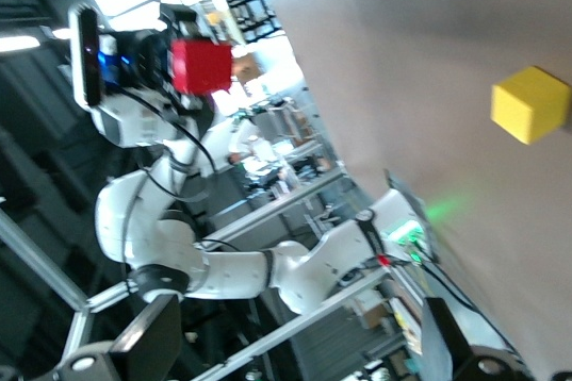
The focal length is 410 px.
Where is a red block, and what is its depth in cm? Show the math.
Pixel: (200, 63)
Edges: (172, 67), (231, 67)
Size in pixels = 231 − 172 = 59 px
Actual size ≈ 6.4 cm
Distance from the camera = focal length × actual size / size in pixels = 410 × 6.4 / 59 = 44.5 cm
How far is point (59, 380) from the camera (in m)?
0.098
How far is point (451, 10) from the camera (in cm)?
48.8
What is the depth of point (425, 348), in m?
0.141
